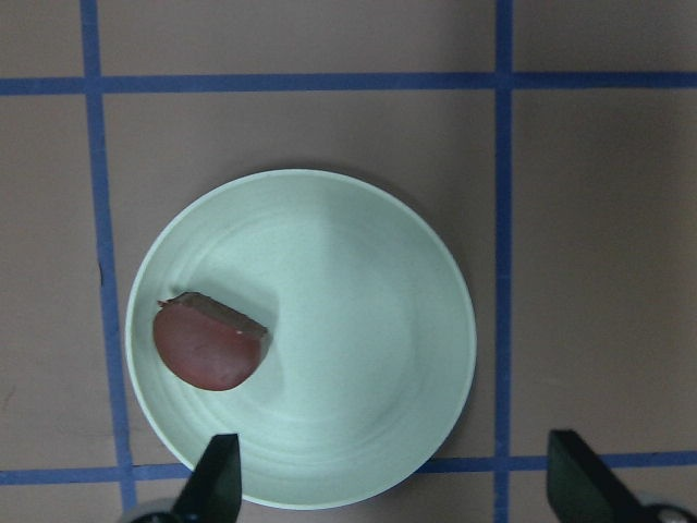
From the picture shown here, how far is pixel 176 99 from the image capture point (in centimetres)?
29.5

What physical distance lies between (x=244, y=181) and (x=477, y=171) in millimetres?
137

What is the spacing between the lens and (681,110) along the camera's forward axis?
301 millimetres

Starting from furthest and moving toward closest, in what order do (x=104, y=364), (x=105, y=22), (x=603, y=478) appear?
(x=104, y=364) > (x=105, y=22) > (x=603, y=478)

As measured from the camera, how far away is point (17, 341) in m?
0.312

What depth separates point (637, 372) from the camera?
0.319 metres

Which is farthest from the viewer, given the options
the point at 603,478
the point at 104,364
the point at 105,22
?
the point at 104,364

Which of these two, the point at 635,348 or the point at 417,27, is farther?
the point at 635,348

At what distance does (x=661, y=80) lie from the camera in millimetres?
298

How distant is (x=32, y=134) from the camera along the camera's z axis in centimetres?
29.6

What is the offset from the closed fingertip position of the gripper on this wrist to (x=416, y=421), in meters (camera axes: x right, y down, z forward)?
(0.027, 0.038, 0.147)

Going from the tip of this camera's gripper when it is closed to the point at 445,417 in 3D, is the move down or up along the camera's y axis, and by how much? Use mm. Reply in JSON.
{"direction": "down", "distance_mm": 33}

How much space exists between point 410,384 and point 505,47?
208mm

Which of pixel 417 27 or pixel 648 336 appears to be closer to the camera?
pixel 417 27

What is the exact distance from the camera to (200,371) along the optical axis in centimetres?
27.3

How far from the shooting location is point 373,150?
300 mm

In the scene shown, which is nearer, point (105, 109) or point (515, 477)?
point (105, 109)

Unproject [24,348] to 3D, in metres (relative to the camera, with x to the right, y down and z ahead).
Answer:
(-0.203, 0.052, 0.312)

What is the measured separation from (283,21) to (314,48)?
0.076 feet

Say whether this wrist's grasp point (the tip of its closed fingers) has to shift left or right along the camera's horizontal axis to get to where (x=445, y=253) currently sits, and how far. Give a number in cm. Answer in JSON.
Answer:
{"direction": "right", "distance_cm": 4.0}

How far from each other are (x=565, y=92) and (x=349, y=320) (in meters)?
0.187

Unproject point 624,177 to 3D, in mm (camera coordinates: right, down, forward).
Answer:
(165, -52, 305)

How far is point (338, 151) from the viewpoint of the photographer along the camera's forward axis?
0.300 metres

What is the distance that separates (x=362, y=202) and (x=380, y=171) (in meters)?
0.028

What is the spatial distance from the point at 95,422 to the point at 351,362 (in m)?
0.167

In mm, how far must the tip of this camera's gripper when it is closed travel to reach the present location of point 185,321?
152

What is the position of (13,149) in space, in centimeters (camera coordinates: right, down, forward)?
(-20.0, -6.7, 29.7)
